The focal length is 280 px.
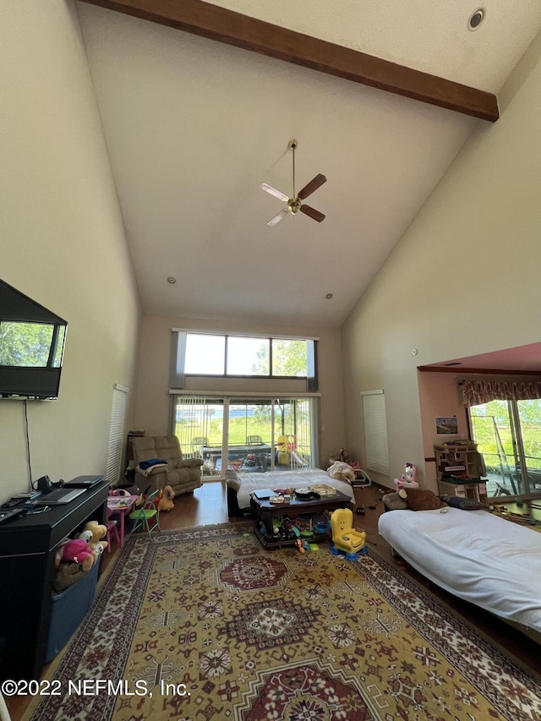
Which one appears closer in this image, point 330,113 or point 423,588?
point 423,588

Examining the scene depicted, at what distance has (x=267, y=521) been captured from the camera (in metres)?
3.24

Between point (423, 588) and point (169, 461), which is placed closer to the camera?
point (423, 588)

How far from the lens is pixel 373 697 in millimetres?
1568

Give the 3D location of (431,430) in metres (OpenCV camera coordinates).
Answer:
(2.74, 1.19, 4.85)

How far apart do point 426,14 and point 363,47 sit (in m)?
0.61

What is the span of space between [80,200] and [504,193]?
15.8 feet

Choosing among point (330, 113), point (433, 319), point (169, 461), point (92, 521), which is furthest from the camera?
point (169, 461)

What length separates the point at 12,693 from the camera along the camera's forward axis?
1.55 m

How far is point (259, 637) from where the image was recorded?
1.96 metres

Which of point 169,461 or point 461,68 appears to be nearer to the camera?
point 461,68

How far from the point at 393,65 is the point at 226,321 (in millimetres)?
4969

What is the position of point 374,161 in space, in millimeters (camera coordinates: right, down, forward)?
(1480, -2852, 4070)

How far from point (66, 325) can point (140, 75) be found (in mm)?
2797

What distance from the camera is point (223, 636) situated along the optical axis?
1.97 m

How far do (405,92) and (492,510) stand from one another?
5751mm

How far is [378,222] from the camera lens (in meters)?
4.94

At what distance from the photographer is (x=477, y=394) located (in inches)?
203

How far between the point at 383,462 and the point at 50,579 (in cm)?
537

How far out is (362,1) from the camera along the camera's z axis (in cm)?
272

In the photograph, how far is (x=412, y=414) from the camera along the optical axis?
196 inches

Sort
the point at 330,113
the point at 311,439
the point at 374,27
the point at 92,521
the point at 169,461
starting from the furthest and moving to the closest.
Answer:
the point at 311,439
the point at 169,461
the point at 330,113
the point at 374,27
the point at 92,521

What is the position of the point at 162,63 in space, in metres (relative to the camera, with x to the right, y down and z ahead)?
(-1.13, -3.12, 2.99)
